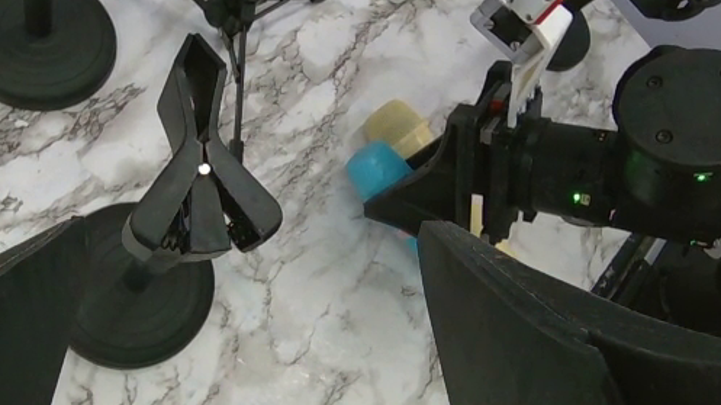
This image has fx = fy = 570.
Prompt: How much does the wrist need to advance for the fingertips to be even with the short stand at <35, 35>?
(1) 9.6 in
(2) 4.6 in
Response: 1

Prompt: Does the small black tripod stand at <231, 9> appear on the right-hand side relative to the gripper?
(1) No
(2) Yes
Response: 1

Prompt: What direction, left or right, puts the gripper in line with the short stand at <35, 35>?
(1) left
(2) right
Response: 1

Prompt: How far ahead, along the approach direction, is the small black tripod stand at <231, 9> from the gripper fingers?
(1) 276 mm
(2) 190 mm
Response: 1

